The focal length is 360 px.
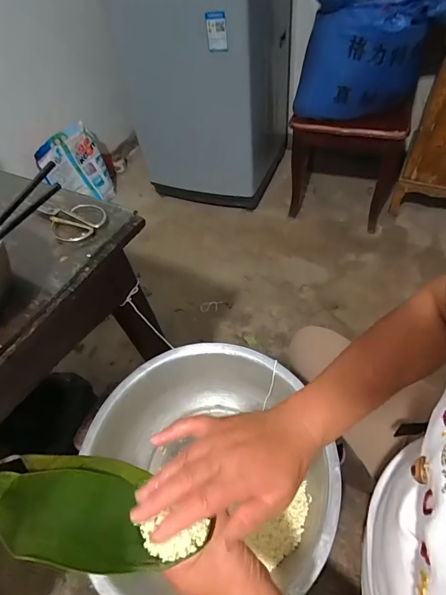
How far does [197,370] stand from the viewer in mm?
624

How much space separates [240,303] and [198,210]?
68.6 cm

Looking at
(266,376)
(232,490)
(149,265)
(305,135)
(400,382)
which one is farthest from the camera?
(149,265)

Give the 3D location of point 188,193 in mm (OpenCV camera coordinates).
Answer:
(-176, -526, 1780)

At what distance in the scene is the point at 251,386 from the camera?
631 millimetres

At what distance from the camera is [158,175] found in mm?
1738

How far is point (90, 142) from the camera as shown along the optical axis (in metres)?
1.752

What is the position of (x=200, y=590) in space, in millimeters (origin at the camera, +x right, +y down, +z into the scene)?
(-20, 259, 331)

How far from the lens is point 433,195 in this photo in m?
1.367

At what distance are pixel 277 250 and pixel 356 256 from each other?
328mm

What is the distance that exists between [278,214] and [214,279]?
42.7 centimetres

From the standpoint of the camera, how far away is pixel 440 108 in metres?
1.083

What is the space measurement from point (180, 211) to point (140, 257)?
1.722ft

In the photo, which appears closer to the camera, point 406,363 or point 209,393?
point 406,363

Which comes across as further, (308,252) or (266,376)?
(308,252)

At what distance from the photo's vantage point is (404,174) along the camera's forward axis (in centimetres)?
132.1

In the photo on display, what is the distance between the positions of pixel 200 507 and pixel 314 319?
1.093 meters

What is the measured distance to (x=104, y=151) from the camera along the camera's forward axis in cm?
201.9

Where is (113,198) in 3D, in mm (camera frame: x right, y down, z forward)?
(-594, -538, 1915)

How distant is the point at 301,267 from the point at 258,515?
1.229 meters

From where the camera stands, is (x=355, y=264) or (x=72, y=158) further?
(x=72, y=158)

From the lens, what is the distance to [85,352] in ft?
4.200

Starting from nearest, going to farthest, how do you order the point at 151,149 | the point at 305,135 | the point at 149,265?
the point at 305,135, the point at 149,265, the point at 151,149
